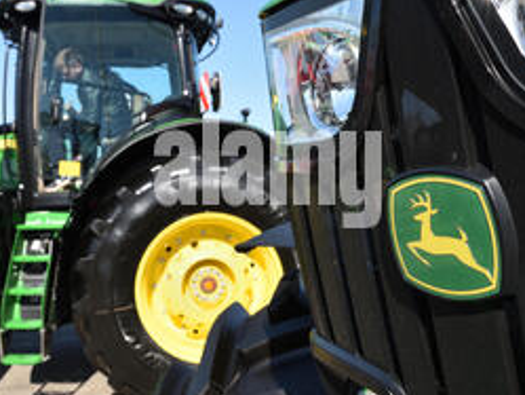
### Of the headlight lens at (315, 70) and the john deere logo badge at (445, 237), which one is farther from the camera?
It would be the headlight lens.

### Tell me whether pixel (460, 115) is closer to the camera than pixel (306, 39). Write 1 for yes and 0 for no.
1

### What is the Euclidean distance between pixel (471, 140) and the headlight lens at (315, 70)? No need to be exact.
Just about 0.29 meters.

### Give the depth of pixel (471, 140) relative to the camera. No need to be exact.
Its depth is about 0.93 meters.

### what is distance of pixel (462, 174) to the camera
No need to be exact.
Approximately 0.93 meters.

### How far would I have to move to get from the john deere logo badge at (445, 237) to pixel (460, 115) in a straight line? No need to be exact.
Around 0.17 meters.

